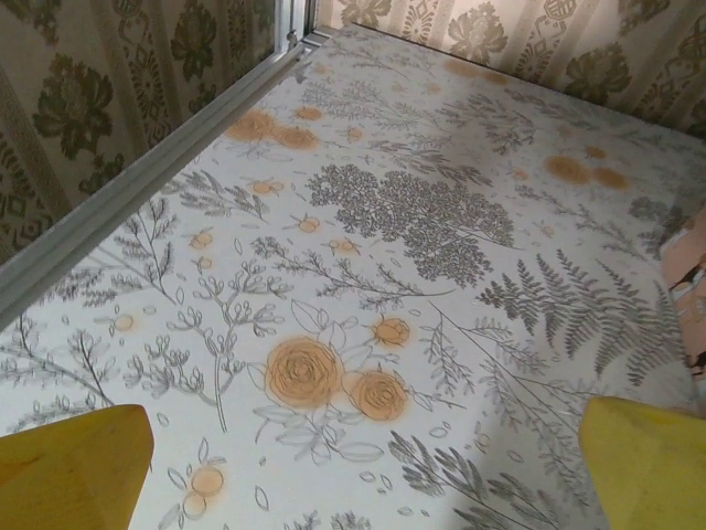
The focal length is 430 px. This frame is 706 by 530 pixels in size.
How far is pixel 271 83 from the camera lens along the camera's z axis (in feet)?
1.442

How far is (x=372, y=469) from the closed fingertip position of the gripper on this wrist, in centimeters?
12.0

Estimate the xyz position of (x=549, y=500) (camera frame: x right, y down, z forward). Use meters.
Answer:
(0.091, 0.111, 0.201)

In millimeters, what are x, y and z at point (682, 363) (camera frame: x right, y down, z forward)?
(204, 61, 266)

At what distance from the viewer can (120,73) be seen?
0.327 meters

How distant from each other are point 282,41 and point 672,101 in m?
0.454

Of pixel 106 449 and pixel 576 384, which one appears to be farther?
pixel 576 384

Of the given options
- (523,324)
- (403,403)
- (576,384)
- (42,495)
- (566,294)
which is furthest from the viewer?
(566,294)

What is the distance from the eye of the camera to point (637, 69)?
459 mm

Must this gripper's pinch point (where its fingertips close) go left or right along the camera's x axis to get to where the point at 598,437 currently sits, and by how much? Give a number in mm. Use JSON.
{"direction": "right", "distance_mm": 48}

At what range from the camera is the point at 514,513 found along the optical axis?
195 mm

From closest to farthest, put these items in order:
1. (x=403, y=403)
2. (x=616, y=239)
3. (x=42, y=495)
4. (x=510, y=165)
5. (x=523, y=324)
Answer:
1. (x=42, y=495)
2. (x=403, y=403)
3. (x=523, y=324)
4. (x=616, y=239)
5. (x=510, y=165)

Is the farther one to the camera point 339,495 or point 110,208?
point 110,208

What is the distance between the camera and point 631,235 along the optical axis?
34.0 cm

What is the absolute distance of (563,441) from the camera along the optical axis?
0.221 m

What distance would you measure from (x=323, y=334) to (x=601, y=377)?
0.165 metres

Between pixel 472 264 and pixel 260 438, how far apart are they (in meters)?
0.175

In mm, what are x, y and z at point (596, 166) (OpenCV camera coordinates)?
(223, -93, 398)

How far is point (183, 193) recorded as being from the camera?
0.290 m

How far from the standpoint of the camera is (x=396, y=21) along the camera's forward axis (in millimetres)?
512

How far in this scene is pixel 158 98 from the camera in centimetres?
37.7

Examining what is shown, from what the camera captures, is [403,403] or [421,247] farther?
[421,247]

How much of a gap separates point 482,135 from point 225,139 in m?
0.231

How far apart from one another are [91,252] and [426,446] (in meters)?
0.230

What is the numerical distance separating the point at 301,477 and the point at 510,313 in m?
0.159

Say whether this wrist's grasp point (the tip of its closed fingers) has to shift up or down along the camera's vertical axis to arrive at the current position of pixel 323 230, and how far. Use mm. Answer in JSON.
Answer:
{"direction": "up", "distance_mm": 58}

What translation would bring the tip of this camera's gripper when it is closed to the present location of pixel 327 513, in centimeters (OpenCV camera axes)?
(-1.5, 7.2, 8.9)
